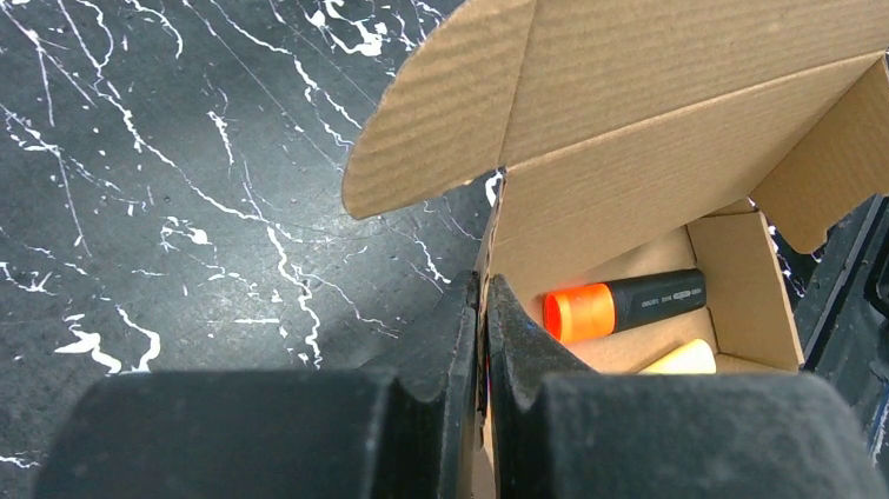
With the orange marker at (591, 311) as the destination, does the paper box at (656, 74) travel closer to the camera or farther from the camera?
farther
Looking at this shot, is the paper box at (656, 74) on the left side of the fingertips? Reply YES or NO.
NO
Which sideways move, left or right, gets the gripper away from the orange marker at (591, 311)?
left
